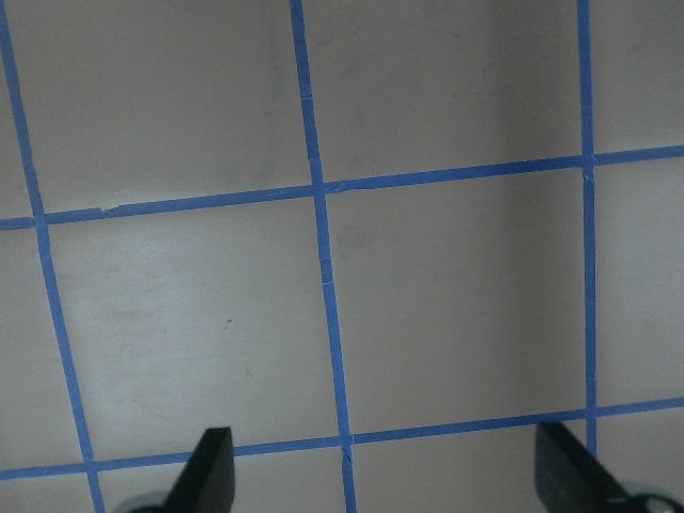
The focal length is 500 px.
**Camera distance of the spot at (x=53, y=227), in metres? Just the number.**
0.436

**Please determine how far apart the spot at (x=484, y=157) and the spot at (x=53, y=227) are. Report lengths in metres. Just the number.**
0.382

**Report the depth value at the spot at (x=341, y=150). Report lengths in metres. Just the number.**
0.430

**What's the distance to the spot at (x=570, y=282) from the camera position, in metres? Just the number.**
0.455

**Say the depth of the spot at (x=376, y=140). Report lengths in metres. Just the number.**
0.429

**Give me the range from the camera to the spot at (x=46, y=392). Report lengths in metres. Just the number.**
0.460

